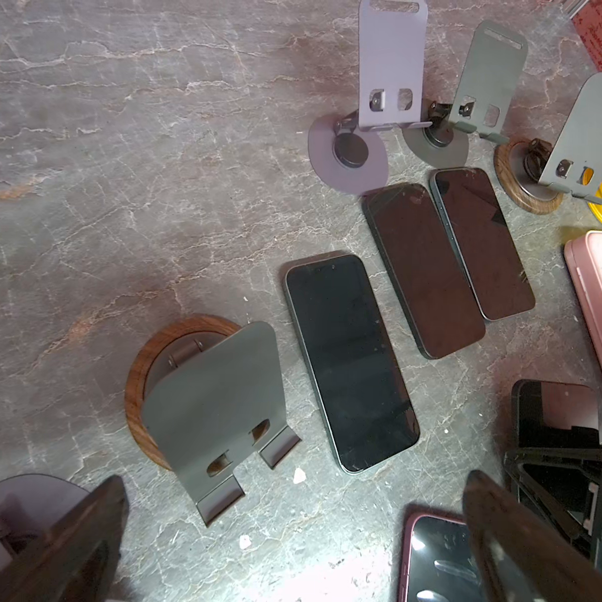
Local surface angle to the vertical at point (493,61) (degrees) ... 51 degrees
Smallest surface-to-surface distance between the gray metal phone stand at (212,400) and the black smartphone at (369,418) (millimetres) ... 29 millimeters
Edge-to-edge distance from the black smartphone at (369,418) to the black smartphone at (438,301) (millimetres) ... 27 millimeters
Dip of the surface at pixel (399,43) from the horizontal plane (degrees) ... 40 degrees
